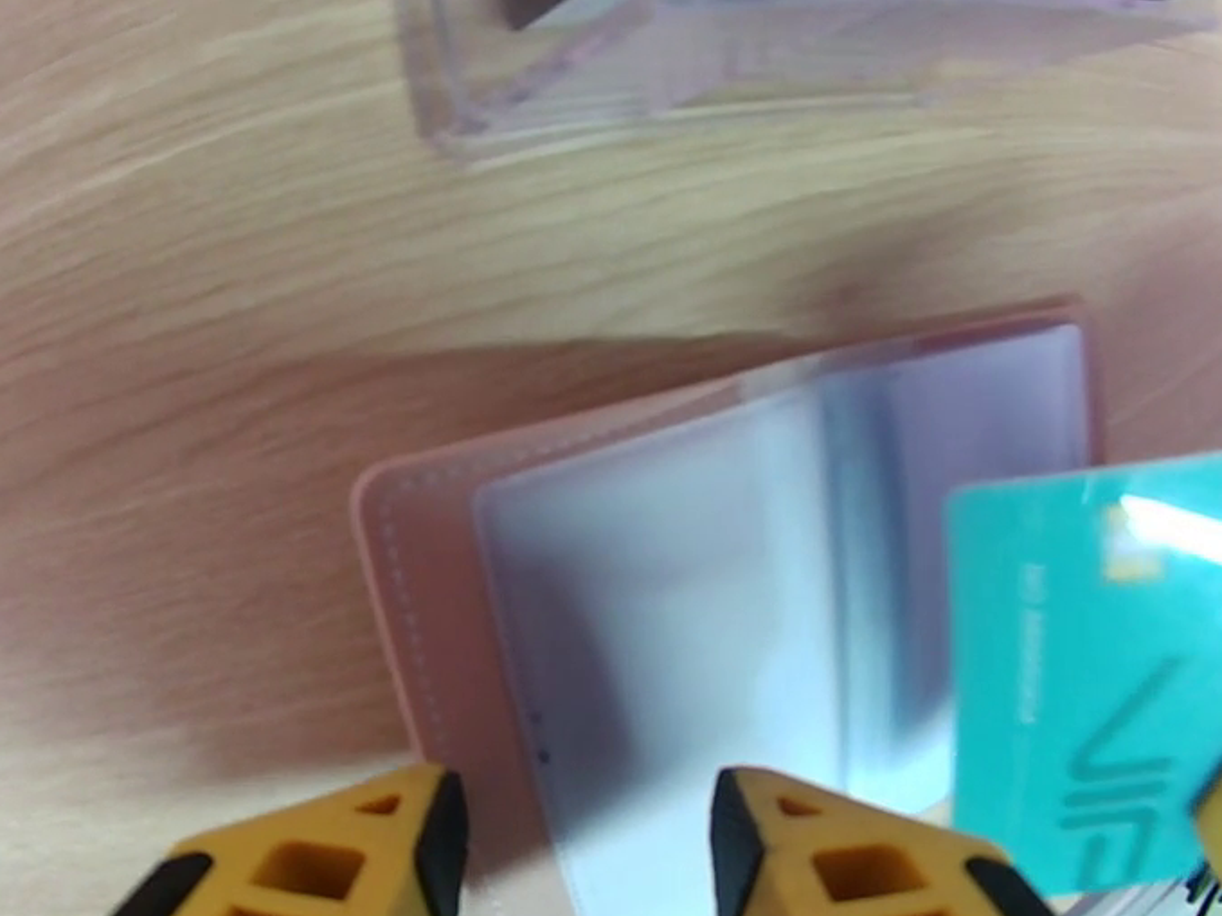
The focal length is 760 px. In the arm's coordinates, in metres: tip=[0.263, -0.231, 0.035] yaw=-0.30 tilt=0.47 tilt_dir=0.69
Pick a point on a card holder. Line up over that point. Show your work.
Card holder: pixel (643, 594)
Spot straight below the gripper: (552, 726)
Error right in the picture: about 0.014 m
Error up in the picture: about 0.021 m
Picture right, in the arm's axes = (cos(yaw), sin(yaw)) = (cos(-0.30), sin(-0.30)) = (0.955, -0.296)
Picture up, in the arm's axes = (-sin(yaw), cos(yaw)) = (0.296, 0.955)
Move = error right * picture right + error up * picture up = 0.014 * (0.955, -0.296) + 0.021 * (0.296, 0.955) = (0.020, 0.016) m
Target = tip + move = (0.263, -0.231) + (0.020, 0.016) = (0.283, -0.215) m
Length of the move = sqrt(0.020^2 + 0.016^2) = 0.026 m
Lined up to begin with (within 0.02 m)? 0.026 >= 0.02, so no
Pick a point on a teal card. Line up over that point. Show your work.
Teal card: pixel (1113, 591)
Spot straight below the gripper: (552, 726)
Error right in the picture: about 0.073 m
Error up in the picture: about 0.026 m
Picture right, in the arm's axes = (cos(yaw), sin(yaw)) = (cos(-0.30), sin(-0.30)) = (0.955, -0.296)
Picture up, in the arm's axes = (-sin(yaw), cos(yaw)) = (0.296, 0.955)
Move = error right * picture right + error up * picture up = 0.073 * (0.955, -0.296) + 0.026 * (0.296, 0.955) = (0.077, 0.003) m
Target = tip + move = (0.263, -0.231) + (0.077, 0.003) = (0.340, -0.228) m
Length of the move = sqrt(0.077^2 + 0.003^2) = 0.077 m
Lined up to begin with (within 0.02 m)? 0.077 >= 0.02, so no
